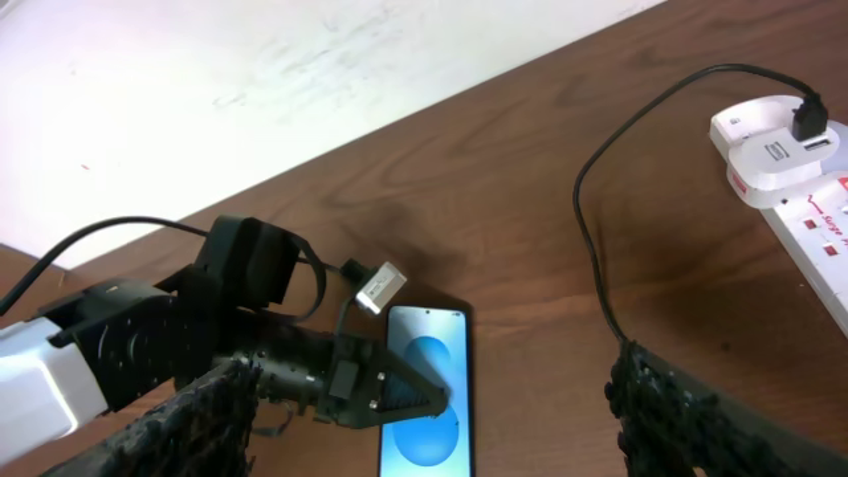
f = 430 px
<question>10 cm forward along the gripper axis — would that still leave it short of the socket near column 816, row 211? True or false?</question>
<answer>True.</answer>
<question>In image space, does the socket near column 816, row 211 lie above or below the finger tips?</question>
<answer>Above.</answer>
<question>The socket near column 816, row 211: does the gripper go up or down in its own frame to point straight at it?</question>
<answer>Down.</answer>
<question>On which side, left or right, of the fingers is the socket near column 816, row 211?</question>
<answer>Right.</answer>
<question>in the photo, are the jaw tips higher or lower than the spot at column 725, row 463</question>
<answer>Higher.</answer>
